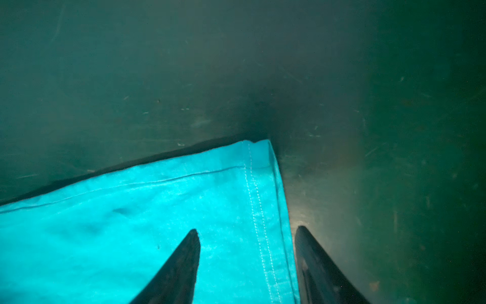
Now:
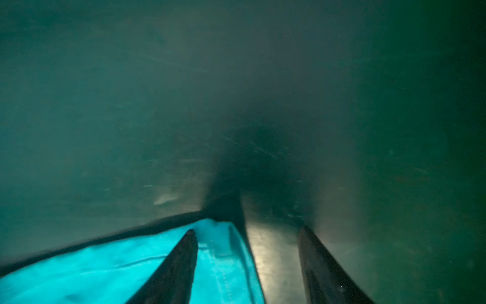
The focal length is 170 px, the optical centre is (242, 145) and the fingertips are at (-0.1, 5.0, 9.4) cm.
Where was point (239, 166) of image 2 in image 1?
[269, 90]
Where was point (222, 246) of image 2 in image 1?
[260, 159]
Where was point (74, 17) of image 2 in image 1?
out of view
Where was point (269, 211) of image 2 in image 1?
[292, 131]
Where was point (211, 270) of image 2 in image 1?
[245, 186]
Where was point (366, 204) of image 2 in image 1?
[375, 125]
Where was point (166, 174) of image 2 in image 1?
[202, 98]
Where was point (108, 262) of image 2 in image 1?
[155, 178]
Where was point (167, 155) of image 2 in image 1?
[203, 80]
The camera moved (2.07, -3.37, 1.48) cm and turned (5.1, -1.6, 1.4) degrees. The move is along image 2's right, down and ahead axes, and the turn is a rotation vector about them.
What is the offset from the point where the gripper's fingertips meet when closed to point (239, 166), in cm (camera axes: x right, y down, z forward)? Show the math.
In image 1: (269, 90)
Lens distortion: small, but non-square pixels can throw off triangulation
Estimated depth ≈ 9.4 cm
Right of the camera = (x - centre x) * depth / focal length = (239 - 242) * 9.4 / 170 = -0.2 cm
Down from the camera = (y - centre y) * depth / focal length = (166 - 145) * 9.4 / 170 = 1.2 cm
From the fingertips = (right, down, depth) - fingertips = (-0.2, 1.2, 9.4) - (-0.1, 5.0, 9.4) = (-0.1, -3.8, 0.0) cm
If I closed now, would that point be between the fingertips? no
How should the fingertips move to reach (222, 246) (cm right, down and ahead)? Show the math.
In image 1: (260, 159)
Lens distortion: small
With the camera's turn undone = (260, 159) rotated by (-5.1, 1.6, -1.4) degrees = (266, 174)
Disparity in y = 174 - 246 = -72 px
Pixels from centre = 174 - 145 = 29 px
Depth = (focal length * move down - pixels from centre * move ahead) / disparity = (170 * (-3.37) - 29 * 1.48) / (-72) = (-572.9 - 42.92) / (-72) = -615.82 / (-72) = 8.6 cm
Right of the camera ≈ -1.0 cm
Down from the camera ≈ 4.8 cm
From the fingertips = (right, down, depth) - fingertips = (-1.0, 4.8, 8.6) - (-0.1, 5.0, 9.4) = (-0.9, -0.2, -0.8) cm
If I closed now, would that point be between the fingertips? yes
